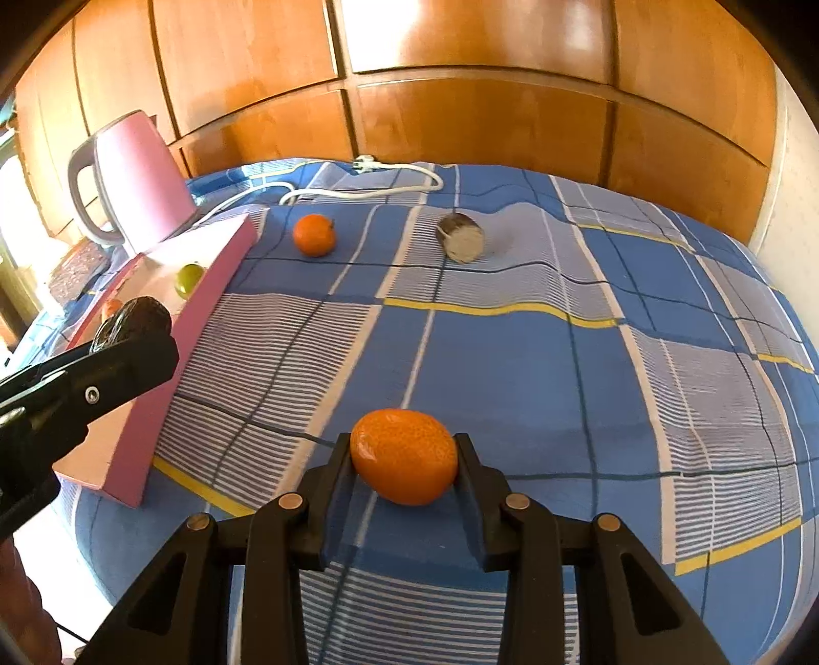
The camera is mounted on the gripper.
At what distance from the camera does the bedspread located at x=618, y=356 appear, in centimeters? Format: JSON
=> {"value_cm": 15.7}
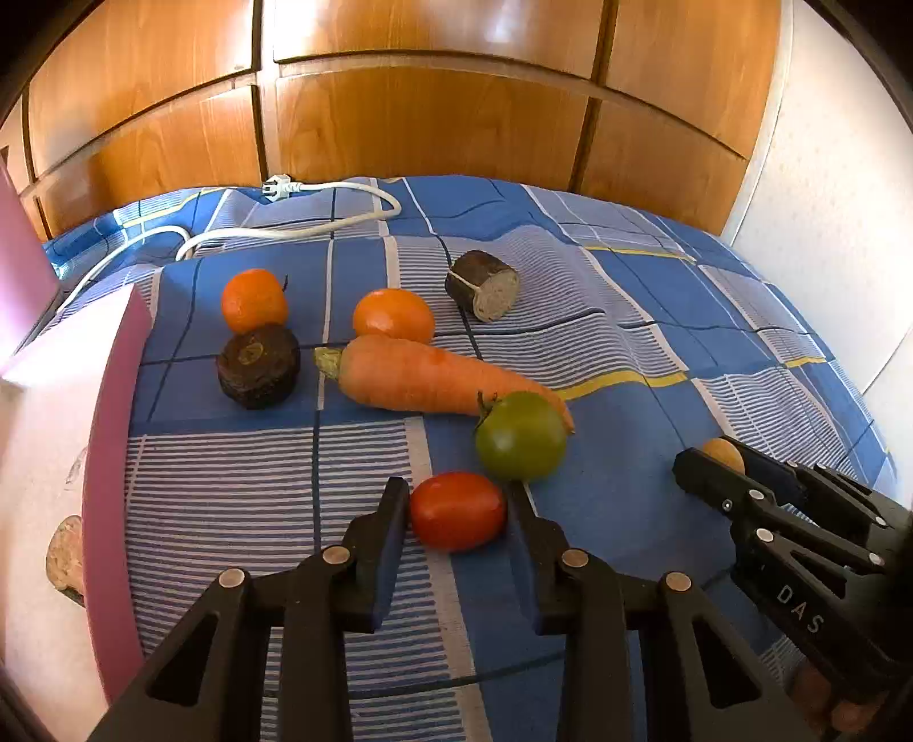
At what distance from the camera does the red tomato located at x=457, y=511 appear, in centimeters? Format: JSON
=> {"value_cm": 10.2}
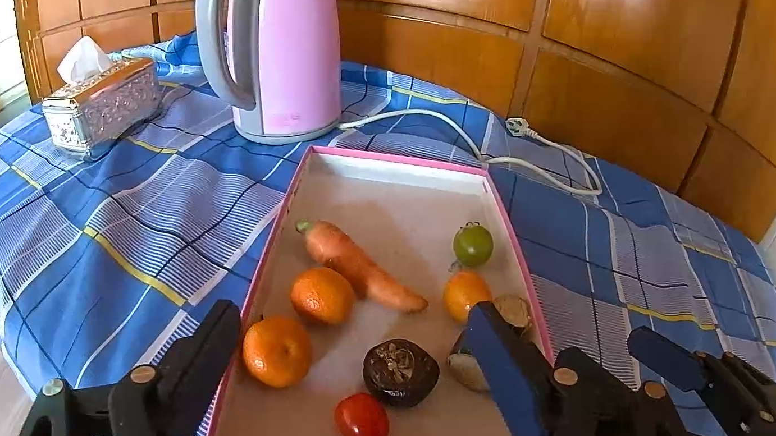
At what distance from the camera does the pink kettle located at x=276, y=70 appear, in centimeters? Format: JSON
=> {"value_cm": 34.3}
